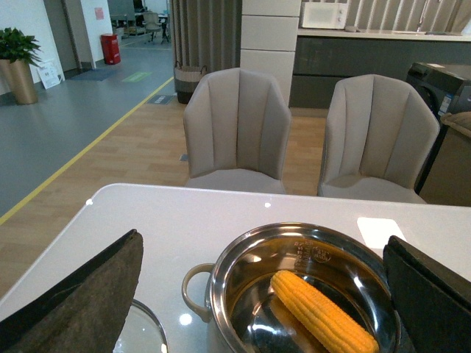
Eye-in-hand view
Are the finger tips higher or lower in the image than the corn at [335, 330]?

Higher

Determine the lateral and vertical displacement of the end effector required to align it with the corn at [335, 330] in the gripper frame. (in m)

0.118 metres to the right, 0.275 metres down

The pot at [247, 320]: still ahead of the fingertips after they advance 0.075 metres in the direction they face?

Yes

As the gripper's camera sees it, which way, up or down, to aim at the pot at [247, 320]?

Down

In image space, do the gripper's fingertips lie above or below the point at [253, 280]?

Above

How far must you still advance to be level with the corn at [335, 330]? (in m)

~0.144 metres

